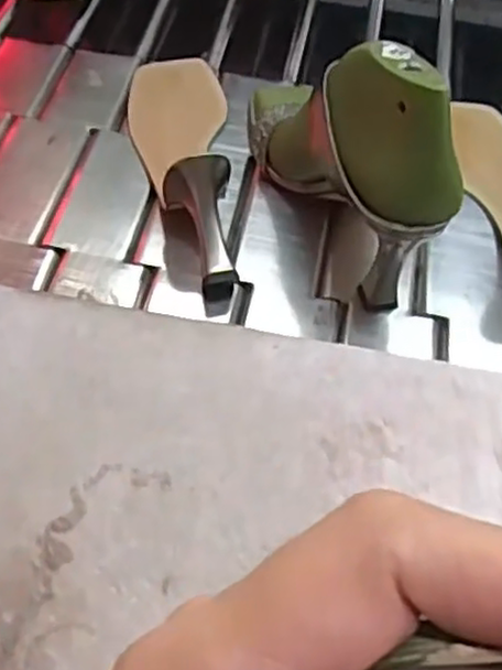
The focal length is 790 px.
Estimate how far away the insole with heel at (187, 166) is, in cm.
56.6
